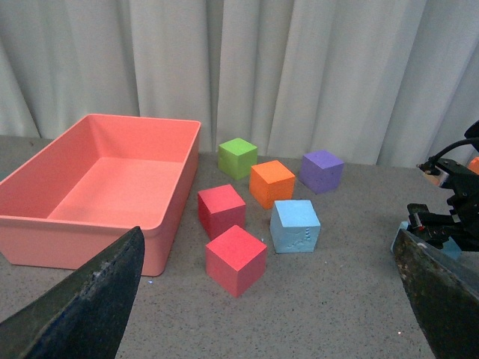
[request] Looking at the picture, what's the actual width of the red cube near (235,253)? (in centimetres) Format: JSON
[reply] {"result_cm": 8.3}
